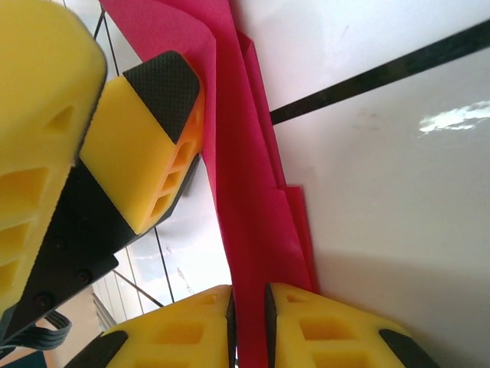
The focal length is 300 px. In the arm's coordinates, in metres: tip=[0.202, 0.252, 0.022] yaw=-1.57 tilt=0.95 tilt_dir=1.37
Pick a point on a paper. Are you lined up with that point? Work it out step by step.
Paper: pixel (253, 208)
Going straight down, the gripper lands at: (251, 299)
Offset right in the picture ≈ -0.006 m
Offset up in the picture ≈ 0.026 m
Picture right, in the arm's axes = (cos(yaw), sin(yaw)) = (cos(-1.57), sin(-1.57)) = (0.001, -1.000)
Picture up, in the arm's axes = (-sin(yaw), cos(yaw)) = (1.000, 0.001)
Move = offset right × picture right + offset up × picture up = -0.006 × (0.001, -1.000) + 0.026 × (1.000, 0.001) = (0.026, 0.006) m
Target = tip + move = (0.202, 0.252) + (0.026, 0.006) = (0.228, 0.258) m
Distance to move = √(0.026² + 0.006²) = 0.027 m
Lined up (within 0.02 m)? 0.027 ≥ 0.02, so no
